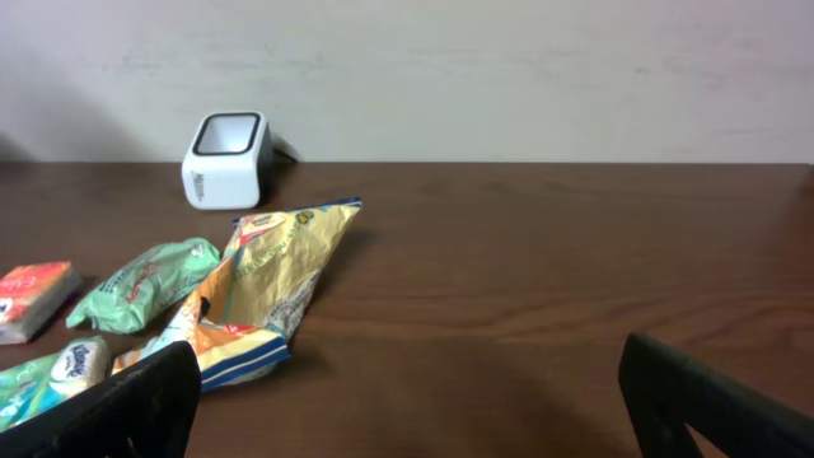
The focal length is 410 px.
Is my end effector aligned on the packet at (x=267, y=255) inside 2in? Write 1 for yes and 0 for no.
0
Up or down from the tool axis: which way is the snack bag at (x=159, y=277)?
Down.
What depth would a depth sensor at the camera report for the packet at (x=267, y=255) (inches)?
About 12.4in.
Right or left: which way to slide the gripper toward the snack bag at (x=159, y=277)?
Left.
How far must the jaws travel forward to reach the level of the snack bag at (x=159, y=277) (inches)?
About 8.7in.
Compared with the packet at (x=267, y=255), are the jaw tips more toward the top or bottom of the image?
Bottom.
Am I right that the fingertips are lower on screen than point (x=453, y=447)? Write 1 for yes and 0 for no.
0.
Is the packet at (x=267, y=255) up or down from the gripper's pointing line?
Down.
